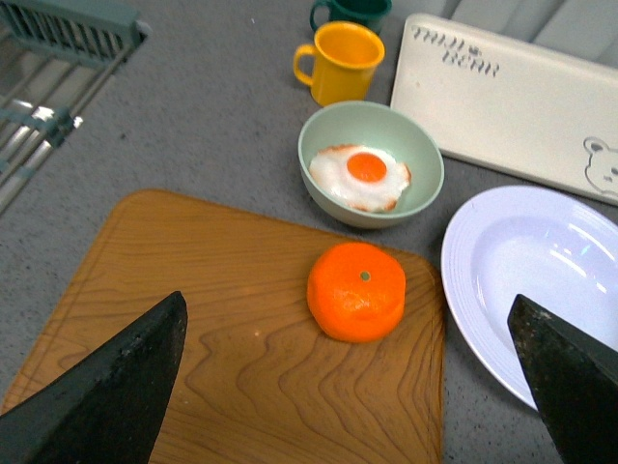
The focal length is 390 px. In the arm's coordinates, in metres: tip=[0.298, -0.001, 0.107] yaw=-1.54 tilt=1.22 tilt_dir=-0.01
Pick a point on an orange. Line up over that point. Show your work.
Orange: pixel (357, 282)
Where the gripper would land: (283, 456)
Gap right in the picture ≈ 0.041 m
Gap up in the picture ≈ 0.095 m
Picture right, in the arm's axes = (cos(yaw), sin(yaw)) = (cos(-1.54), sin(-1.54)) = (0.031, -1.000)
Picture up, in the arm's axes = (-sin(yaw), cos(yaw)) = (1.000, 0.031)
Move = gap right × picture right + gap up × picture up = 0.041 × (0.031, -1.000) + 0.095 × (1.000, 0.031) = (0.096, -0.038) m
Goal = tip + move = (0.298, -0.001) + (0.096, -0.038) = (0.394, -0.039) m
Length of the move = √(0.096² + (-0.038)²) = 0.103 m
Lined up before moving (within 0.02 m)? 0.103 ≥ 0.02, so no
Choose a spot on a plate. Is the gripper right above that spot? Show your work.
Plate: pixel (531, 242)
Where the gripper would land: (283, 456)
Gap right in the picture ≈ 0.236 m
Gap up in the picture ≈ 0.191 m
Picture right, in the arm's axes = (cos(yaw), sin(yaw)) = (cos(-1.54), sin(-1.54)) = (0.031, -1.000)
Picture up, in the arm's axes = (-sin(yaw), cos(yaw)) = (1.000, 0.031)
Move = gap right × picture right + gap up × picture up = 0.236 × (0.031, -1.000) + 0.191 × (1.000, 0.031) = (0.198, -0.230) m
Goal = tip + move = (0.298, -0.001) + (0.198, -0.230) = (0.496, -0.231) m
Length of the move = √(0.198² + (-0.230)²) = 0.303 m
Lined up (within 0.02 m)? 0.303 ≥ 0.02, so no
